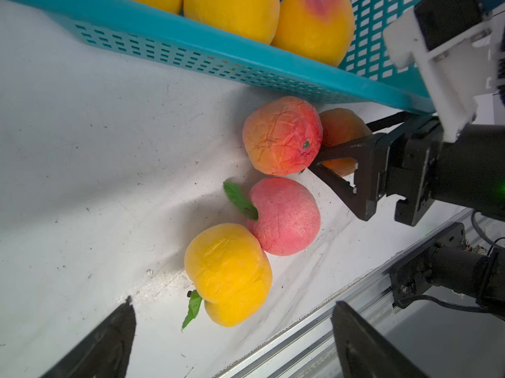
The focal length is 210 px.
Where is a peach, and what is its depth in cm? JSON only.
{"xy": [283, 128], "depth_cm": 17.0}
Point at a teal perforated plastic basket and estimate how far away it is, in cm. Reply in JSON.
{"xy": [124, 27], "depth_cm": 10.7}
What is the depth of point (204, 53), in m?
0.123
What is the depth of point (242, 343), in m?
0.252
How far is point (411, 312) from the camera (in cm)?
36.5
